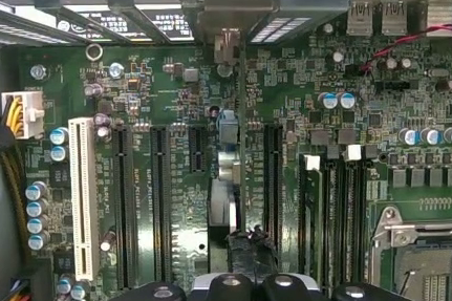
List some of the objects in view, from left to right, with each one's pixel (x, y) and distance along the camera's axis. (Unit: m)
- white power connector: [31, 115], 0.204 m
- blue capacitor: [38, 190], 0.219 m
- white PCI slot: [81, 131], 0.212 m
- black memory slot: [126, 240], 0.228 m
- black memory slot: [160, 170], 0.226 m
- black memory slot: [197, 136], 0.223 m
- black memory slot: [273, 135], 0.223 m
- black memory slot: [302, 172], 0.227 m

